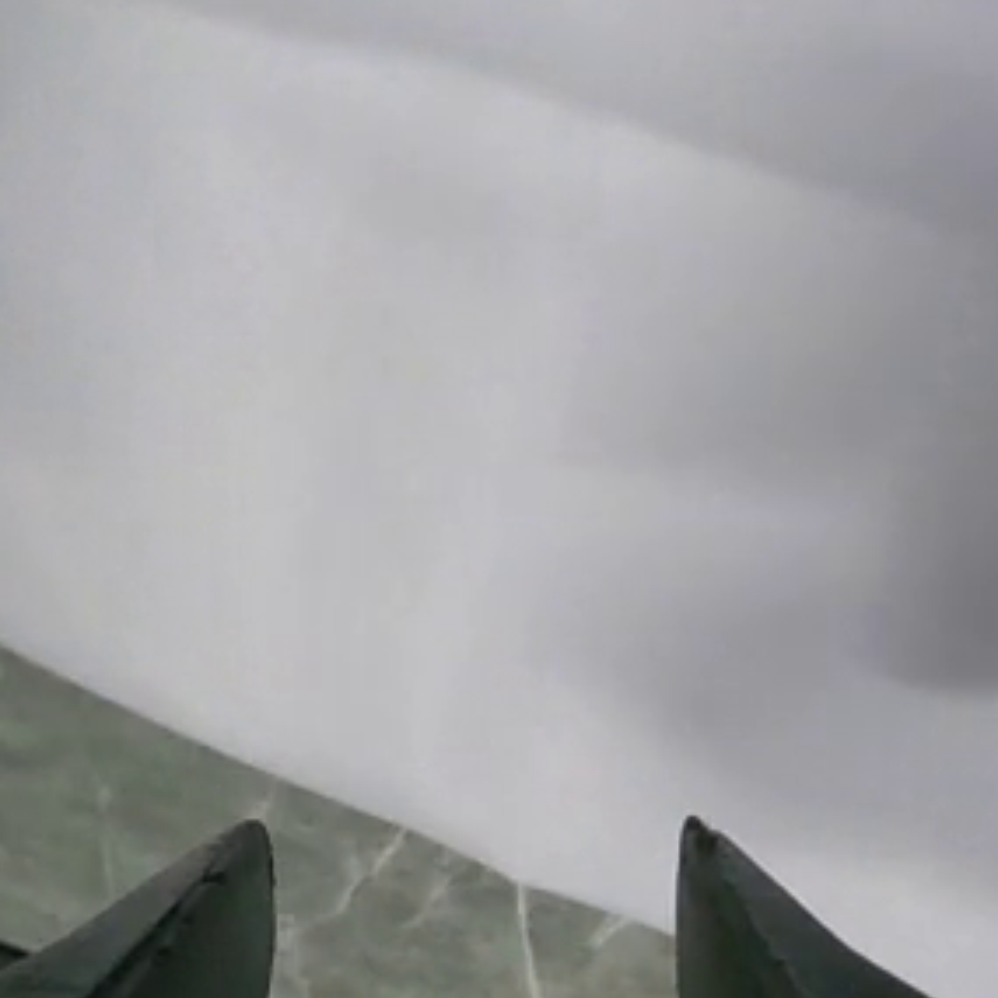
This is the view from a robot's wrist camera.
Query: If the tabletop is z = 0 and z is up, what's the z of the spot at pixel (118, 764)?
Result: 0.0 cm
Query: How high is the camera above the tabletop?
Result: 16.7 cm
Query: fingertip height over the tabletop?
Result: 8.3 cm
